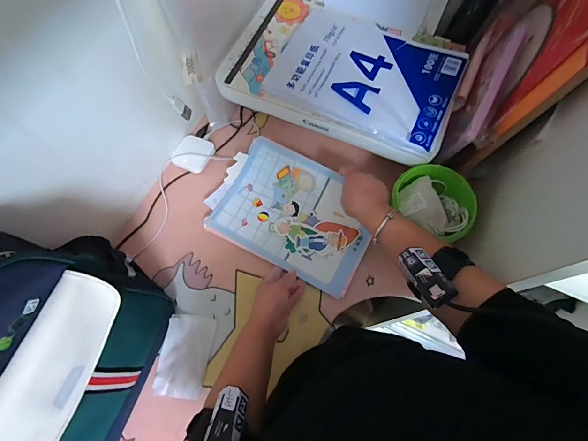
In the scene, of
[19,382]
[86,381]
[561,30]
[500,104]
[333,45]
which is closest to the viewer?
[19,382]

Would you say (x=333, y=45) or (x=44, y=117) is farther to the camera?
(x=333, y=45)

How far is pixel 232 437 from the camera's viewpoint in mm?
313

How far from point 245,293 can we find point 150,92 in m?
0.407

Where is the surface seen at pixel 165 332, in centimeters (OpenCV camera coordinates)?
(-21.6, 18.9, 54.4)

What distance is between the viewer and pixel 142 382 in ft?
1.682

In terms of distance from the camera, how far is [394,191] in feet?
1.738

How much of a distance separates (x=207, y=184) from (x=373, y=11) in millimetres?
530

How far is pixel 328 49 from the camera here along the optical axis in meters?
0.575

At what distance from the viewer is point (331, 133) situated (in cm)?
58.0

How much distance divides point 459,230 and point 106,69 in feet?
2.036

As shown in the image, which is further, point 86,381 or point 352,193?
point 352,193

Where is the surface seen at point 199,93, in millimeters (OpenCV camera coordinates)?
(-187, -250, 634)

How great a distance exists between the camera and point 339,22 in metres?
0.607

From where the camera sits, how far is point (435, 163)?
1.842ft

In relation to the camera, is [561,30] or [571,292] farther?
[571,292]

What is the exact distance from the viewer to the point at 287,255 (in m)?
0.596

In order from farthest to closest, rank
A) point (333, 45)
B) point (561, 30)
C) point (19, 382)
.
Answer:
point (333, 45) → point (561, 30) → point (19, 382)

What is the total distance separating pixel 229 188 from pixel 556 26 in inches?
22.50

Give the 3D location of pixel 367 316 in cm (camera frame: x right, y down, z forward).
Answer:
(22.8, 29.9, 100.1)

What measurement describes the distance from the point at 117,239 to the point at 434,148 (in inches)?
23.00

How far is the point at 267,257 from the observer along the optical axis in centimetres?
59.1

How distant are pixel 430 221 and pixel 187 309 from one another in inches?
17.39
